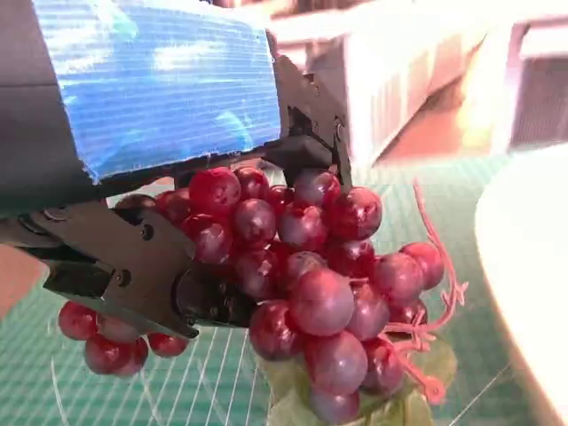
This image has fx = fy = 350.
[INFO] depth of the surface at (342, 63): 61.9 in
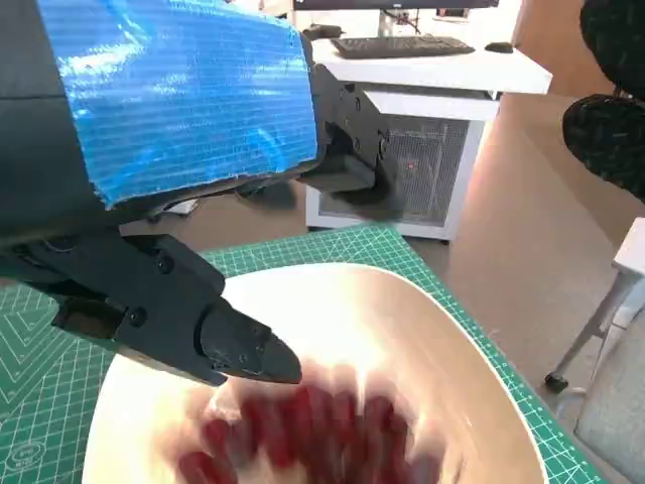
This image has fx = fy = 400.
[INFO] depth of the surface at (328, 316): 13.2 in
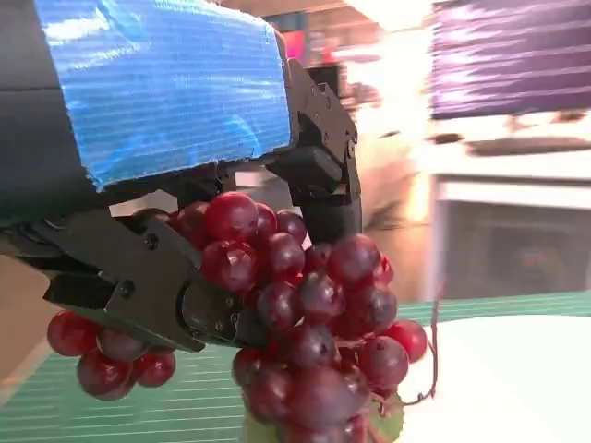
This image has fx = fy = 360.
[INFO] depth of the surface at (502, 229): 51.6 in
